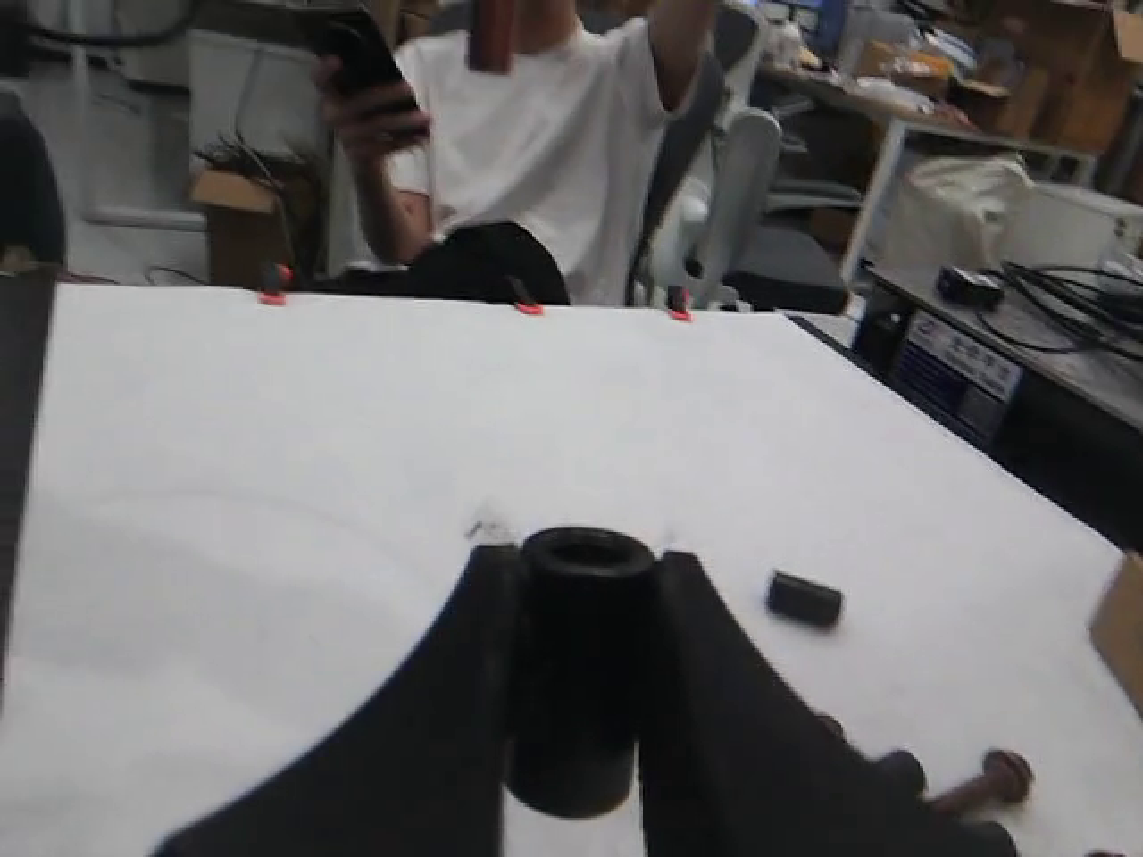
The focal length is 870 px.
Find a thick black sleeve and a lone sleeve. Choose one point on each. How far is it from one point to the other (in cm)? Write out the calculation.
Thick black sleeve: pixel (575, 706), depth: about 10.5 cm
Lone sleeve: pixel (804, 599), depth: about 41.7 cm
Gap across the image: about 12.3 cm
Depth gap = 41.7 - 10.5 = 31.2 cm
Straight-line distance = sqrt(gap across the image^2 + depth gap^2) = sqrt(12.3^2 + 31.2^2) = 33.5 cm
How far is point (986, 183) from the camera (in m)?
2.974
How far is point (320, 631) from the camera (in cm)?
35.1
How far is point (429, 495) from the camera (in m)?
0.450
